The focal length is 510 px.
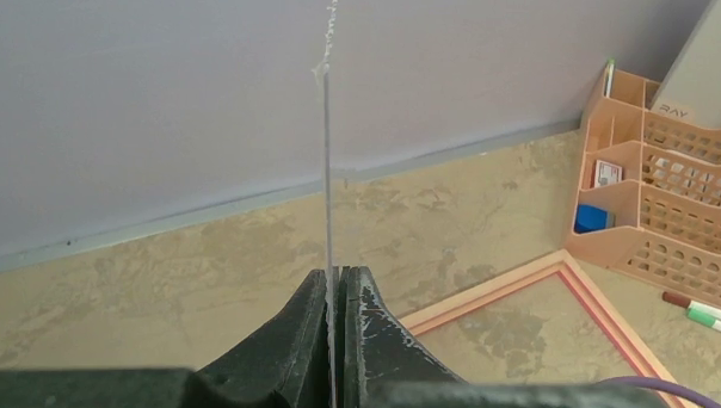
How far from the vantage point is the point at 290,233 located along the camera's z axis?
2.161 ft

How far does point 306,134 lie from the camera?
0.666 m

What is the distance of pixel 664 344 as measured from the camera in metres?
0.609

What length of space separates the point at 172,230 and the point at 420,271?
31.4 cm

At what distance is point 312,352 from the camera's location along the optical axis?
0.286ft

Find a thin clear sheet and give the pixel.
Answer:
(327, 174)

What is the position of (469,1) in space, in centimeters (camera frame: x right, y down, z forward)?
(13.1, -24.3, 60.7)

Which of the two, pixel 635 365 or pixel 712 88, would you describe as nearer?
pixel 635 365

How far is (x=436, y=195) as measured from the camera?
721 millimetres

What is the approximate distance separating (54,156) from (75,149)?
0.023 metres

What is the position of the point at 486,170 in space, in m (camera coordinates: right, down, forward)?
(0.188, -0.051, 0.762)

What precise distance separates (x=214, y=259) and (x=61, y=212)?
0.612 ft

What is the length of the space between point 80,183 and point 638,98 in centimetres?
79.6

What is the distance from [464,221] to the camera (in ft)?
2.287

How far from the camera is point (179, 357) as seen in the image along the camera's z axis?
1.794 feet

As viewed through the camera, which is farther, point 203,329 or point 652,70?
point 652,70

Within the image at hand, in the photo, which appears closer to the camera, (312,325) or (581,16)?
(312,325)

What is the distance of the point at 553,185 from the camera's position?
757mm
